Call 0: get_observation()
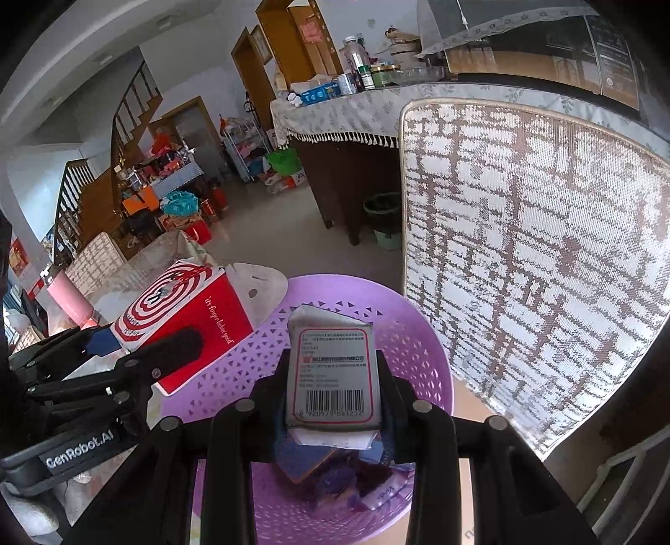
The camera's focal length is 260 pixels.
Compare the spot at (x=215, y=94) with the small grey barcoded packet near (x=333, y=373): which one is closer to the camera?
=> The small grey barcoded packet near (x=333, y=373)
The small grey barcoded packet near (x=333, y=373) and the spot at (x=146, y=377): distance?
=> 8.7 centimetres
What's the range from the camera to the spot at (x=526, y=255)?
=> 22.5 centimetres
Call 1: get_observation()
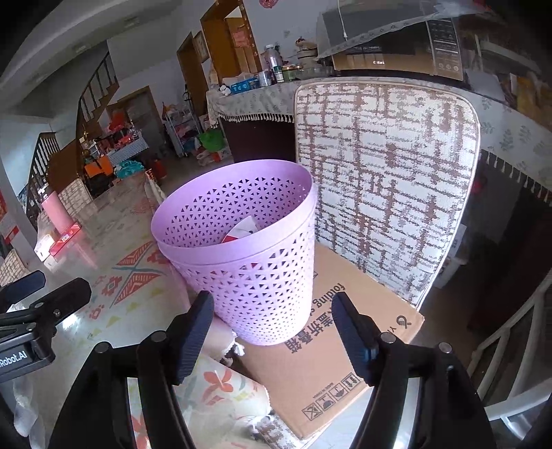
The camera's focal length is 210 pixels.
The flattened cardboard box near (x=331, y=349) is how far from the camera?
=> 31.8 centimetres
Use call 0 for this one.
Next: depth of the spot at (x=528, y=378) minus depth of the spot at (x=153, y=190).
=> -195.2 centimetres
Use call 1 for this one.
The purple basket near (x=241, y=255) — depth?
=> 17.9 centimetres
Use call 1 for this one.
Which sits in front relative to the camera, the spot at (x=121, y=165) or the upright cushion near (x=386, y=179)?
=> The upright cushion near (x=386, y=179)
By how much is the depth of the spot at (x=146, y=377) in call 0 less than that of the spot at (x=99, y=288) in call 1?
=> 11.3 centimetres
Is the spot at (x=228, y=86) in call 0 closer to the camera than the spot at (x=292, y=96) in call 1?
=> No
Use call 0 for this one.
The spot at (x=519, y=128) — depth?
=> 16.8 centimetres
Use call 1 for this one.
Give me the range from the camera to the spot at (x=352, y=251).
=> 50.1 centimetres
